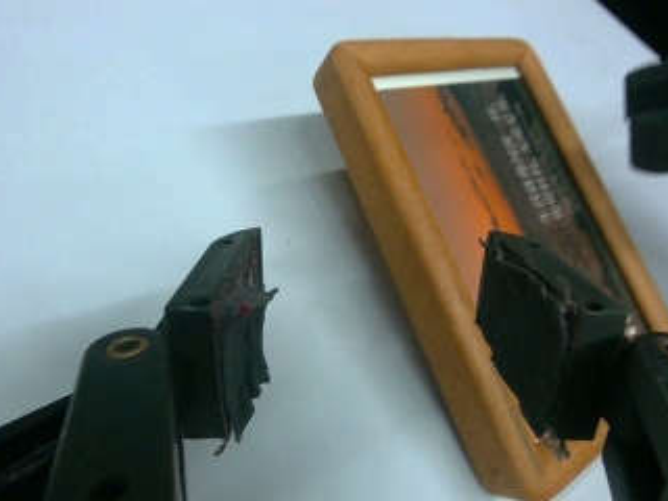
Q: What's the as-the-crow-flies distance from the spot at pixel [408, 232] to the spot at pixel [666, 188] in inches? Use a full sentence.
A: Measured point to point, the spot at pixel [408, 232] and the spot at pixel [666, 188] are 11 inches apart.
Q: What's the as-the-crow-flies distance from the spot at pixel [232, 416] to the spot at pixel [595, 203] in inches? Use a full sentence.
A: Measured point to point, the spot at pixel [232, 416] and the spot at pixel [595, 203] are 8 inches apart.
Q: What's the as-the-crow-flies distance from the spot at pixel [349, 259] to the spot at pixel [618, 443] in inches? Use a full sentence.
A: Measured point to point, the spot at pixel [349, 259] and the spot at pixel [618, 443] are 5 inches apart.
